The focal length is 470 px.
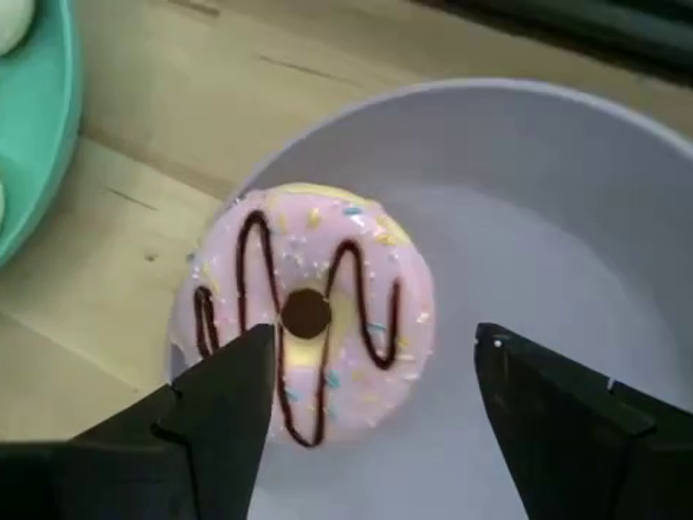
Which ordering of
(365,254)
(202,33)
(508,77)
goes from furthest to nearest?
(202,33)
(508,77)
(365,254)

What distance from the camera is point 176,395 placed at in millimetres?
68

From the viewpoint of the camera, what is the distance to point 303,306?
0.151 m

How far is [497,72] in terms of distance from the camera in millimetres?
172

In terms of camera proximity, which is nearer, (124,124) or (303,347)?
(303,347)

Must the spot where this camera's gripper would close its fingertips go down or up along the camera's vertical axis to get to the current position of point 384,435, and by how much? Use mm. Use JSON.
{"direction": "down", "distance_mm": 47}

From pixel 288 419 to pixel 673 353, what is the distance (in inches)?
4.94

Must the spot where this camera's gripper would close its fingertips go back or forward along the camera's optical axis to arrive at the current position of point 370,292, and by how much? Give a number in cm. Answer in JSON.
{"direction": "forward", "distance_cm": 3.8}

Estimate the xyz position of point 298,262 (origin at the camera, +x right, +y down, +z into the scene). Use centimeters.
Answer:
(-1.6, 0.1, 15.1)

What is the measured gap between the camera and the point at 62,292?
208 millimetres

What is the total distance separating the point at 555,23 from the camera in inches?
6.36

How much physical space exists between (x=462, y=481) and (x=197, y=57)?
19.9 centimetres

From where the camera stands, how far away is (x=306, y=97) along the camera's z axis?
18.5 cm

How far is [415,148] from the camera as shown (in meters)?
0.160

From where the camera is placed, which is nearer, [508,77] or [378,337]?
[378,337]

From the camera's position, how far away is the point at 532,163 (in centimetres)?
15.3

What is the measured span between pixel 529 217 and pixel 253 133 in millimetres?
111

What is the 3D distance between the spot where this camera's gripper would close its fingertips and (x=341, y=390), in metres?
0.048

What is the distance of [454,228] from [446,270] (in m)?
0.015

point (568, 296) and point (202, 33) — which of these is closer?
point (568, 296)

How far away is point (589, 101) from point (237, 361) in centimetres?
12.8

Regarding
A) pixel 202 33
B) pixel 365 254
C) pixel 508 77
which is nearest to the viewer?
pixel 365 254

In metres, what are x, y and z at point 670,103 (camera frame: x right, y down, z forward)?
(0.109, -0.053, 0.158)

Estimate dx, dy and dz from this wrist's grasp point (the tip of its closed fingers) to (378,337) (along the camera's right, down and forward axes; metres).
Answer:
(0.002, 0.005, 0.038)

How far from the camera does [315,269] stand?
15.0 cm

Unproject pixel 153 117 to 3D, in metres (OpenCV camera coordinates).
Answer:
(-0.083, -0.061, 0.200)

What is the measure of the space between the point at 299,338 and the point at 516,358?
0.268 feet
